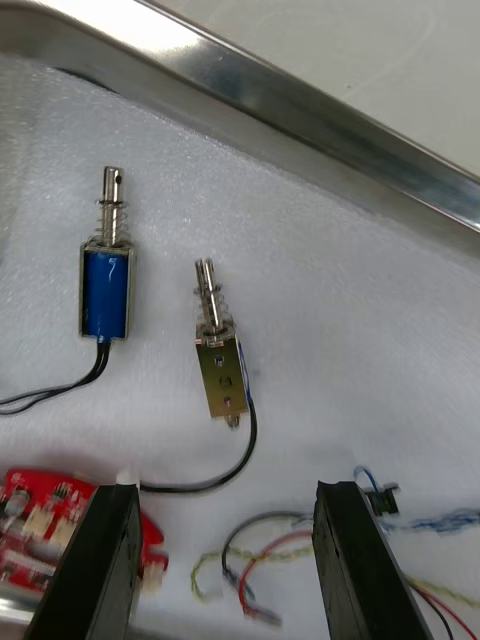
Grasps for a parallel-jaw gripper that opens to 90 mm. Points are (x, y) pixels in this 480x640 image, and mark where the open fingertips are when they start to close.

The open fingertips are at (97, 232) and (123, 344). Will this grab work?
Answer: No

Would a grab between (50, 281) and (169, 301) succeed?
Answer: Yes

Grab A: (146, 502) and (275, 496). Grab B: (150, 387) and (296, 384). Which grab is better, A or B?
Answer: B

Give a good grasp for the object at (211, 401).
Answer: [[167, 355], [269, 336]]

